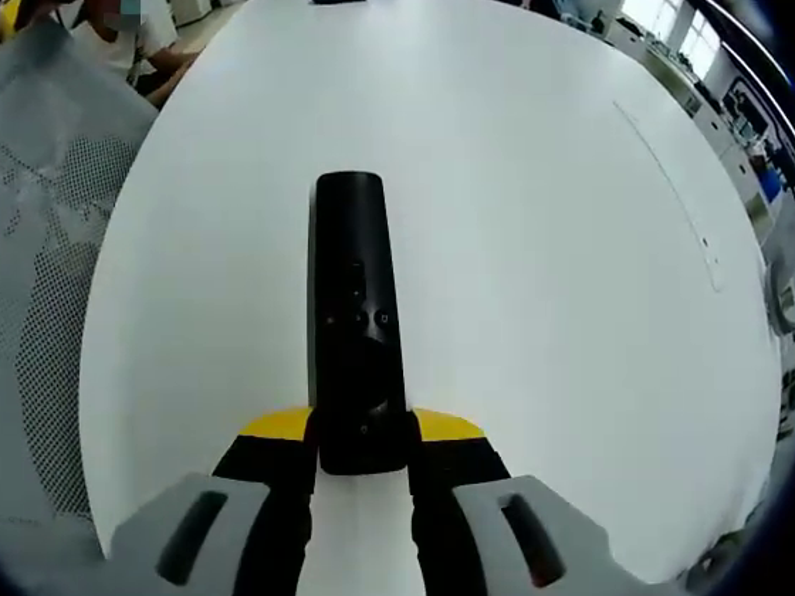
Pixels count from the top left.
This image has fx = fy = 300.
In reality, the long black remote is 3.5 centimeters wide.
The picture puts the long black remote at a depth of 11.6 centimeters.
